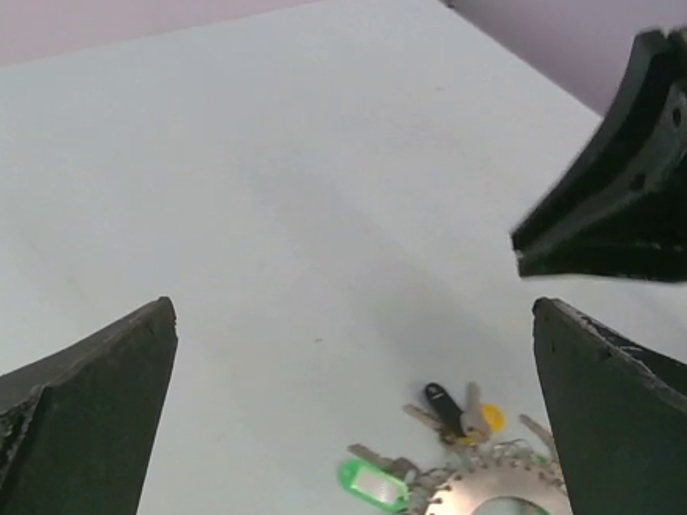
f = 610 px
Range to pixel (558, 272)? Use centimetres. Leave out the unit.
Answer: 30.4
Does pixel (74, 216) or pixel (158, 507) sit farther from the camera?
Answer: pixel (74, 216)
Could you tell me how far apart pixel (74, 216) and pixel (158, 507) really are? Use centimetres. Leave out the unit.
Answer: 26.2
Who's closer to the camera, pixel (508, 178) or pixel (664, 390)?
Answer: pixel (664, 390)
